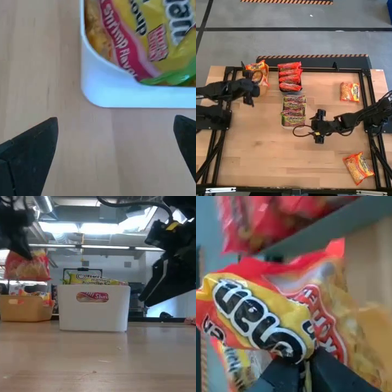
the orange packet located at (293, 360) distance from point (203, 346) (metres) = 2.200
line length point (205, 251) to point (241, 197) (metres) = 2.060
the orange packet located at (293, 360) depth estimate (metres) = 0.086
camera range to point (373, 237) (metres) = 0.304
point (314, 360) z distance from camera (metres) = 0.088
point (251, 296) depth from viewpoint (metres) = 0.096
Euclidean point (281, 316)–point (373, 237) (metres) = 0.239
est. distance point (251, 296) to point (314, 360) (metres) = 0.031
